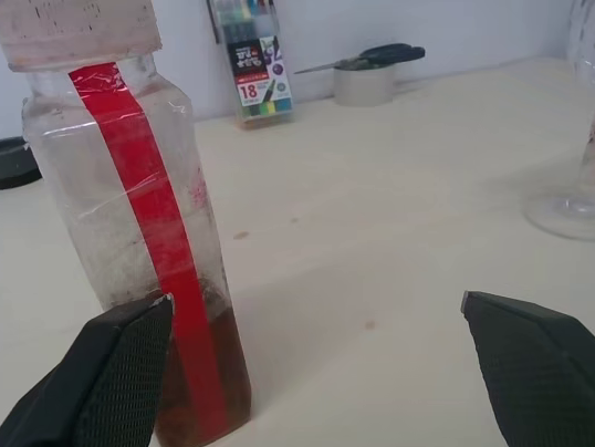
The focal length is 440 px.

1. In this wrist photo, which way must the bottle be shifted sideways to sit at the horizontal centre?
right
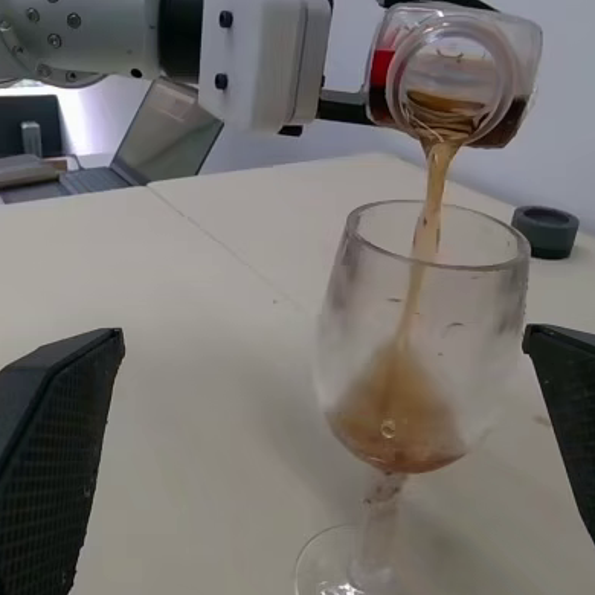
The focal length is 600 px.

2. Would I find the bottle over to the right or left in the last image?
right
